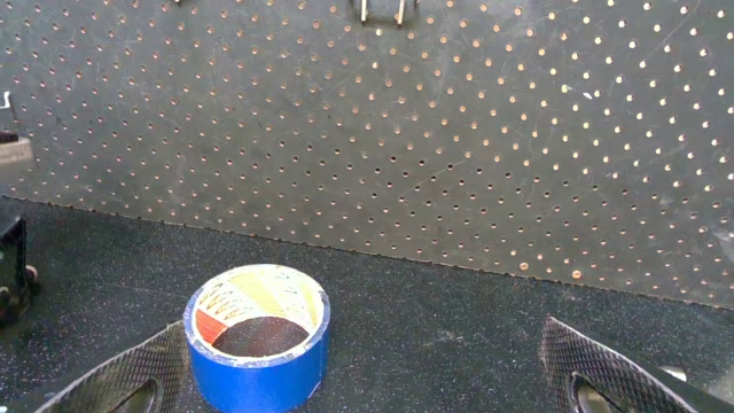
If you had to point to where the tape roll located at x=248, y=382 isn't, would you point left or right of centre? Right.
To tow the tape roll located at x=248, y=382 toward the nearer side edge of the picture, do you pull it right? No.
